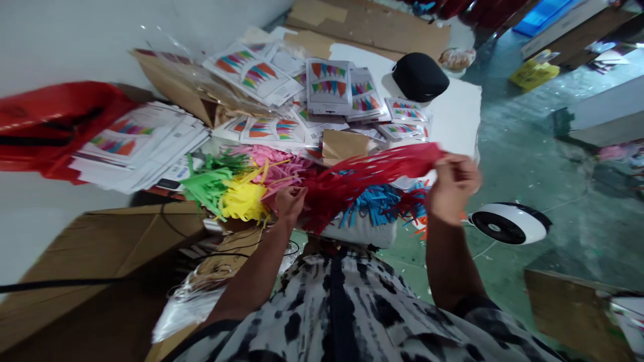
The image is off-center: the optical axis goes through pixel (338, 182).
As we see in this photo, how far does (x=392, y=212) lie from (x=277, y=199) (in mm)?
406

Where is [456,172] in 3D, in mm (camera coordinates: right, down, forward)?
(179, -20, 239)

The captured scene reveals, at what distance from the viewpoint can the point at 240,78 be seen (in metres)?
0.461

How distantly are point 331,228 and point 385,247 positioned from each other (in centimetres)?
20.9

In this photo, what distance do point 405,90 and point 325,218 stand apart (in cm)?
87.0

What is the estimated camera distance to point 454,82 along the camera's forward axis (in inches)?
32.70

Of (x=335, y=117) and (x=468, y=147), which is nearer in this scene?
(x=335, y=117)

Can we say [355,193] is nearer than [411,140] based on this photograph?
Yes

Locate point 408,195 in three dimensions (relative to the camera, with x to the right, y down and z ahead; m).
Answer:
(0.257, 0.068, 0.579)

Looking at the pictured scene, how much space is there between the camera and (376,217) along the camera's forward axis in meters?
0.572

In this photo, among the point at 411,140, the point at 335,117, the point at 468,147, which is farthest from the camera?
the point at 468,147

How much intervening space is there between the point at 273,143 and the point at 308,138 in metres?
0.120

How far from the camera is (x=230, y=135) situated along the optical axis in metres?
0.545

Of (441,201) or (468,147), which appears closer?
(441,201)

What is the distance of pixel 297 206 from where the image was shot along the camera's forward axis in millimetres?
391

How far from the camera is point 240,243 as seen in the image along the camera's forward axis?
2.054 feet

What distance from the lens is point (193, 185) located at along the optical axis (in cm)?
46.1

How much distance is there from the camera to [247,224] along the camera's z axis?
57.9cm

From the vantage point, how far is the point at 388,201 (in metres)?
0.580

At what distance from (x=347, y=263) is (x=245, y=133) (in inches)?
24.43

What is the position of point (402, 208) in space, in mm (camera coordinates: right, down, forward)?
(238, 131, 583)

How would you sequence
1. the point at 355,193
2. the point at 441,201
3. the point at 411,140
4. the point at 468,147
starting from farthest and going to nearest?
1. the point at 468,147
2. the point at 411,140
3. the point at 355,193
4. the point at 441,201

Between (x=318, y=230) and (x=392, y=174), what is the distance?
14.48 inches
